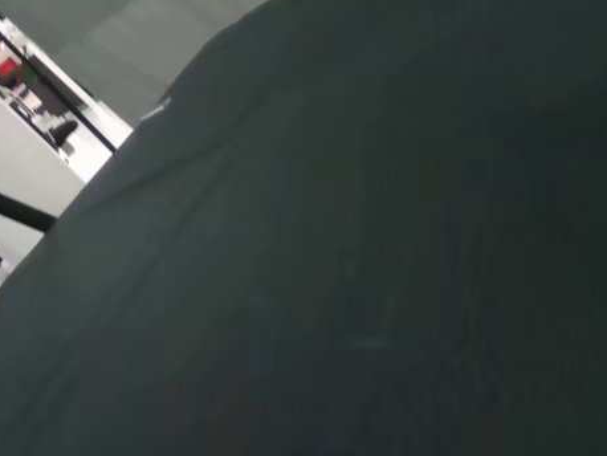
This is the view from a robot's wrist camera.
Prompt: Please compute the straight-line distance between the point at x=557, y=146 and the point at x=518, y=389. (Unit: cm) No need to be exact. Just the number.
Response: 12

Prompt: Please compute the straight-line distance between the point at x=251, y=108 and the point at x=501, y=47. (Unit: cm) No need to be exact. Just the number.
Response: 26

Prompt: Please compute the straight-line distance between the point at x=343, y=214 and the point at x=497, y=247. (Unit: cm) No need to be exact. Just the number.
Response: 11

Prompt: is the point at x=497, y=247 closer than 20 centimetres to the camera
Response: no

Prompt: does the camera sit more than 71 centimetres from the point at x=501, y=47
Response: no

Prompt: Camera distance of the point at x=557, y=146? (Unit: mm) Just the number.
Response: 311

